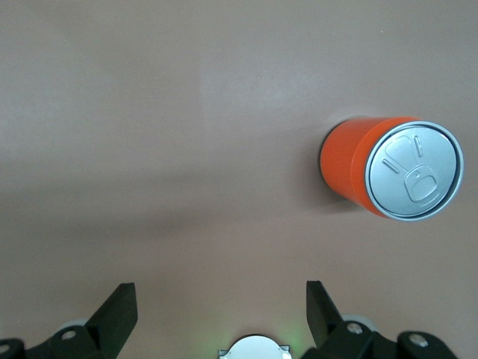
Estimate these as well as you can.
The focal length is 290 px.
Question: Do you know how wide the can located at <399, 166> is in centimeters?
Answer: about 16.6 centimeters

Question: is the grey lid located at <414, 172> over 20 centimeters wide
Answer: no

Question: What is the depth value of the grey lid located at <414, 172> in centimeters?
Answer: about 46.4 centimeters

